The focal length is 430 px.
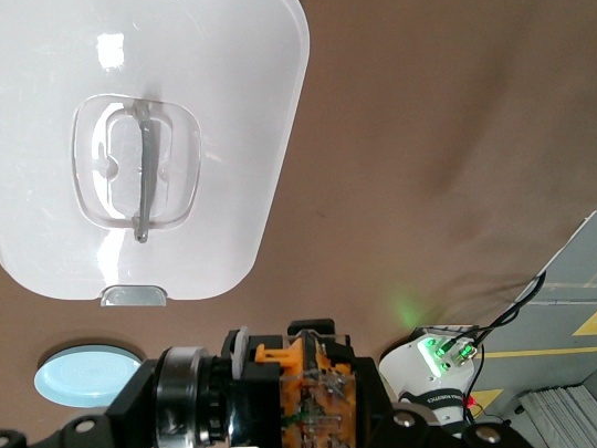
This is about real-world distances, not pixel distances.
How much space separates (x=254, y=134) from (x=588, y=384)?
4147 mm

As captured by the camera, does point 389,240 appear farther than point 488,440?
Yes

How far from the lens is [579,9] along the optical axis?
507 millimetres

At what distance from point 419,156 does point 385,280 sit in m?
0.26

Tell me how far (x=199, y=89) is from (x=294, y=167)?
263 millimetres

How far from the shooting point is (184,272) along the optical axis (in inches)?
16.89

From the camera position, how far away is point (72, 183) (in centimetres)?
33.7

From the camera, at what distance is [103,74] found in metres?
0.29

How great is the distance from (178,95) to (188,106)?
1.1 cm

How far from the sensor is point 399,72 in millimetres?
512

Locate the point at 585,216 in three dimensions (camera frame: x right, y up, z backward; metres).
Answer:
(0.516, 0.014, -0.780)

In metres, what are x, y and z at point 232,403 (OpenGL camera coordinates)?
(-0.020, -0.055, -0.132)

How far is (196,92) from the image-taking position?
0.31 meters

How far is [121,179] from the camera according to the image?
346 millimetres

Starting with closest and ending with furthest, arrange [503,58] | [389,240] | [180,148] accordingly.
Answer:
1. [180,148]
2. [503,58]
3. [389,240]

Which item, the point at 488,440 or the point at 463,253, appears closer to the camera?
the point at 488,440

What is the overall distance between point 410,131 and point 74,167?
1.349ft

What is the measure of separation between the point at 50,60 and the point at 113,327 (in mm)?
523

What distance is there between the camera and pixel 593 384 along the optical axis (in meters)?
3.45

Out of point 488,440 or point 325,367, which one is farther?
point 325,367

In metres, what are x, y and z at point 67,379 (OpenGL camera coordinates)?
(-0.407, -0.275, -0.741)

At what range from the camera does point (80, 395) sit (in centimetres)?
77.9

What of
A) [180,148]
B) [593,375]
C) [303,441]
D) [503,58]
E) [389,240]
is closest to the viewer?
[303,441]
